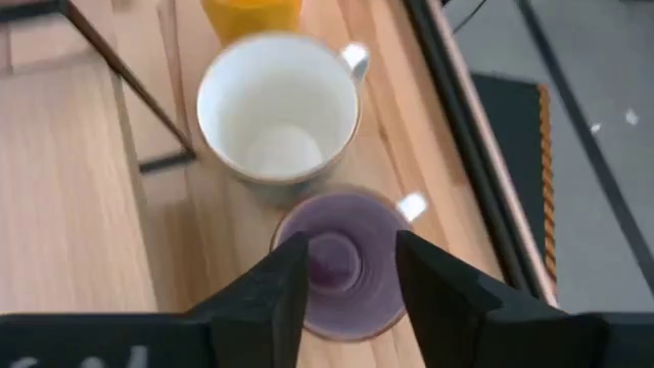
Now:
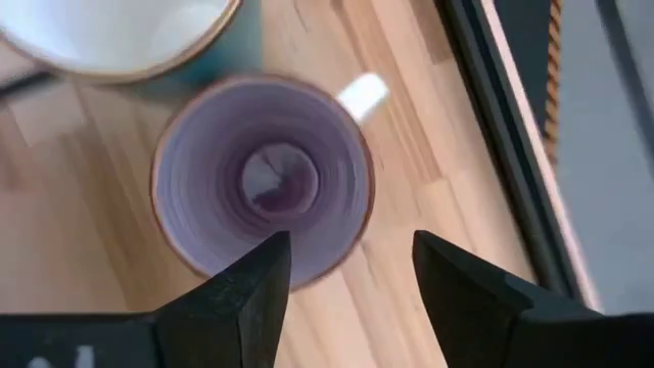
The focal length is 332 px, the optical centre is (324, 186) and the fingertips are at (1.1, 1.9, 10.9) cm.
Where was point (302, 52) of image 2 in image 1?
[355, 169]
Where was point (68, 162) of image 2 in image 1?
[167, 226]
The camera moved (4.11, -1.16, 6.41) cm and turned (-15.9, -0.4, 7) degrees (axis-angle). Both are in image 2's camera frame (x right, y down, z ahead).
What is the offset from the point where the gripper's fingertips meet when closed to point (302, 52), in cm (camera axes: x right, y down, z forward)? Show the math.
Same point in image 1: (355, 169)
Lens distortion: small
With the camera's turn undone = (355, 169) rotated by (15.9, 0.4, -7) degrees = (351, 69)
Disparity in x = 351 - 302 = 49 px
Pixels from centre = 351 - 324 = 27 px
Depth = (focal length · move right - pixels from centre · move ahead) / disparity = (332 · 4.11 - 27 · 6.41) / 49 = (1364.52 - 173.07) / 49 = 1191.45 / 49 = 24.3 cm
Right of the camera = (x - centre x) · depth / focal length = (302 - 324) · 24.3 / 332 = -1.6 cm
Down from the camera = (y - centre y) · depth / focal length = (52 - 186) · 24.3 / 332 = -9.8 cm
Offset = (right, down, depth) - fingertips = (-1.6, -9.8, 24.3) - (1.1, 1.9, 10.9) = (-2.7, -11.7, 13.4) cm
If I closed now, would that point be between the fingertips? no
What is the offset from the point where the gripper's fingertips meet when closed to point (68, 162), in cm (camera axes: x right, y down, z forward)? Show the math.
Same point in image 1: (167, 226)
Lens distortion: small
With the camera's turn undone = (167, 226) rotated by (15.9, 0.4, -7) degrees = (171, 152)
Disparity in x = 171 - 68 = 103 px
Pixels from centre = 171 - 324 = -153 px
Depth = (focal length · move right - pixels from centre · move ahead) / disparity = (332 · 4.11 - (-153) · 6.41) / 103 = (1364.52 - (-980.73)) / 103 = 2345.25 / 103 = 22.8 cm
Right of the camera ≈ -17.8 cm
Down from the camera ≈ -1.7 cm
Offset = (right, down, depth) - fingertips = (-17.8, -1.7, 22.8) - (1.1, 1.9, 10.9) = (-18.9, -3.6, 11.9) cm
If I closed now, would that point be between the fingertips? no
